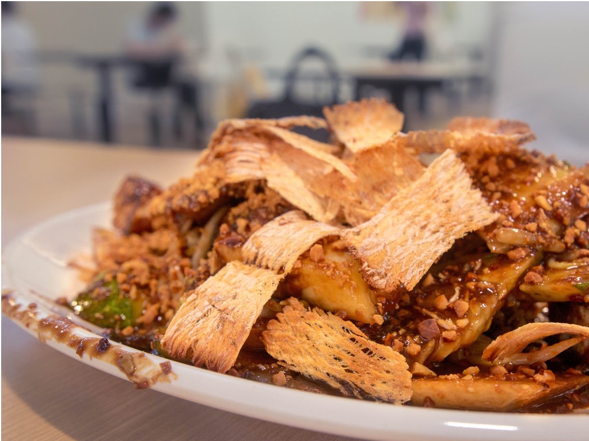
1. From this photo, how wide is the green vegetable piece at [105, 305]?
About 2.1 cm
2. From this photo, how wide is the crispy fried cracker at [419, 225]?
About 2.1 cm
3. The green vegetable piece at [105, 305] and the crispy fried cracker at [419, 225]: which one is nearer to the camera?
The crispy fried cracker
4. So how far away from us is the food on plate in this picture?
About 23.4 cm
